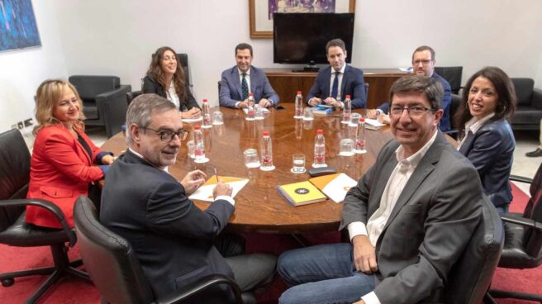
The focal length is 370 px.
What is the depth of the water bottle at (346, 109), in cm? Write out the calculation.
Endpoints: (348, 94), (345, 123)
True span: about 23.6 cm
Span in pixels = sqrt((348 - 345)^2 + (123 - 94)^2) = 29 px
Depth = focal length * true span / span in pixels = 370 * 23.6 / 29 = 301.1 cm
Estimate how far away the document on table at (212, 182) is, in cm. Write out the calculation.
Endpoints: (189, 197), (248, 179)
True span: about 29.5 cm
Span in pixels = sqrt((248 - 189)^2 + (197 - 179)^2) = 62 px
Depth = focal length * true span / span in pixels = 370 * 29.5 / 62 = 176.0 cm
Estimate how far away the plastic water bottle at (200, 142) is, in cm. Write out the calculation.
Endpoints: (200, 126), (201, 163)
True span: about 21.4 cm
Span in pixels = sqrt((201 - 200)^2 + (163 - 126)^2) = 37 px
Depth = focal length * true span / span in pixels = 370 * 21.4 / 37 = 214.0 cm
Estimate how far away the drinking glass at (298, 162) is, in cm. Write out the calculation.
Endpoints: (298, 153), (298, 173)
True span: about 10.7 cm
Span in pixels = 173 - 153 = 20 px
Depth = focal length * true span / span in pixels = 370 * 10.7 / 20 = 197.9 cm
